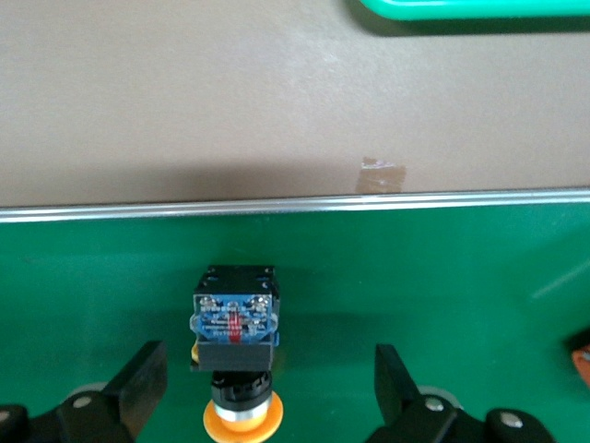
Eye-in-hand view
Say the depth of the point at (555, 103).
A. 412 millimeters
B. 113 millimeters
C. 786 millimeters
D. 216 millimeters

D

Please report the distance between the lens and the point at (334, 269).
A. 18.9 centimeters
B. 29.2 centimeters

A

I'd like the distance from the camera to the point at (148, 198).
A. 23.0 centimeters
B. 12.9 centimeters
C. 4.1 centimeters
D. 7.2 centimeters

A

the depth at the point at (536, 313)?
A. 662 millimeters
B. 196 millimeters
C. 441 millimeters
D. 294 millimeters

B

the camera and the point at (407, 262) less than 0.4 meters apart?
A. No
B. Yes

B

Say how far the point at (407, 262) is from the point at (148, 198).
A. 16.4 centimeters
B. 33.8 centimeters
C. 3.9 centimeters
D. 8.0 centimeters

A

